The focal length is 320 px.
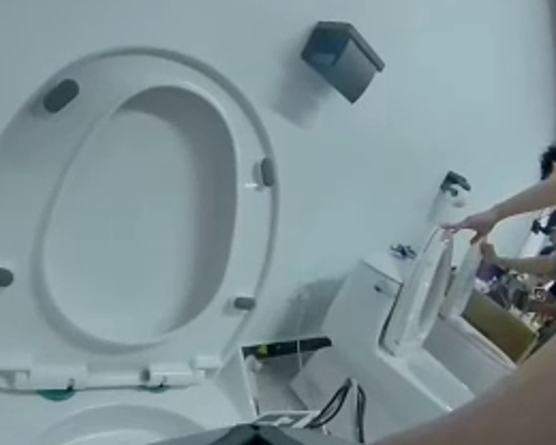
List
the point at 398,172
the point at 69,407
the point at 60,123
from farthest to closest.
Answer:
the point at 398,172
the point at 69,407
the point at 60,123

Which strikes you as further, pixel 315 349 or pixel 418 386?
pixel 315 349

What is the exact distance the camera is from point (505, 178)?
6.808 ft

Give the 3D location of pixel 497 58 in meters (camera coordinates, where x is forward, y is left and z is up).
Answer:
(1.322, -1.021, 0.778)

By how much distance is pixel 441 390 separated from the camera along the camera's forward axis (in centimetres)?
99.0

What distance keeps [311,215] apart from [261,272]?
22.86 inches

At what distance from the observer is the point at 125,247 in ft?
1.194

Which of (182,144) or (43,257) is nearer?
(43,257)

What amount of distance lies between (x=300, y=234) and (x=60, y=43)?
2.648 ft

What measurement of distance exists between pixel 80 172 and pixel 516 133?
2.376 metres

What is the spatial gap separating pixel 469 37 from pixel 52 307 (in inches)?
60.52

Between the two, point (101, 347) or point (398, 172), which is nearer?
point (101, 347)

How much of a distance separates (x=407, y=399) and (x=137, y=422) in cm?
86.2

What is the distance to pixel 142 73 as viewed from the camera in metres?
0.318

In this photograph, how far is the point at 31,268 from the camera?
0.273m

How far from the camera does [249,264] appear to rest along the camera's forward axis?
44.9 cm

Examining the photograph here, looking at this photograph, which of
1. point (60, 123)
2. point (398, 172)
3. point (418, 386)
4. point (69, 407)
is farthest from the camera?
point (398, 172)

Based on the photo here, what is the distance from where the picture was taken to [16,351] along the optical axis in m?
0.269

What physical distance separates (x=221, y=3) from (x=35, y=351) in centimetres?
67.6

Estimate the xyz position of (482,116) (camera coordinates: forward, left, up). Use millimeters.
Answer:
(1450, -992, 530)

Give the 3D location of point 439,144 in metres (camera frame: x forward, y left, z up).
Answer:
(1.311, -0.680, 0.338)

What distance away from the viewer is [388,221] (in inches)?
52.47

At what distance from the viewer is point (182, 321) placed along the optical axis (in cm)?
40.9
